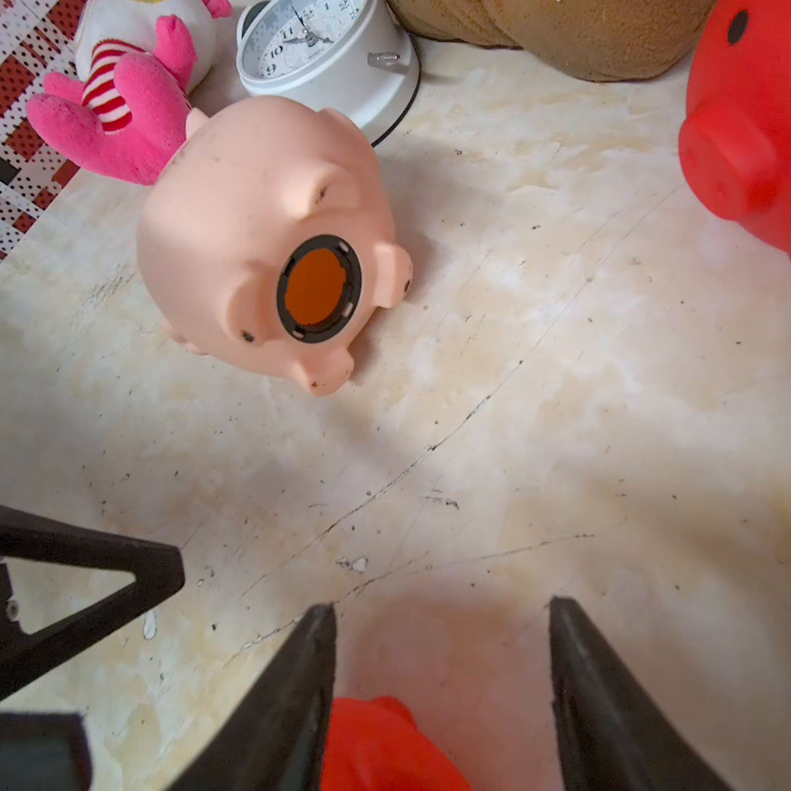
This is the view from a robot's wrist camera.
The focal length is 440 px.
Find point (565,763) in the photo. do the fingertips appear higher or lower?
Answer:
higher
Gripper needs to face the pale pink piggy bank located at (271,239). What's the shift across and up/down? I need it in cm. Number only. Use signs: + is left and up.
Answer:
(6.3, 6.1)
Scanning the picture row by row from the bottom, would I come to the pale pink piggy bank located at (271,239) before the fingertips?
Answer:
no
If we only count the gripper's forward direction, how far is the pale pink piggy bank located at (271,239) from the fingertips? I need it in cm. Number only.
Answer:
10.8
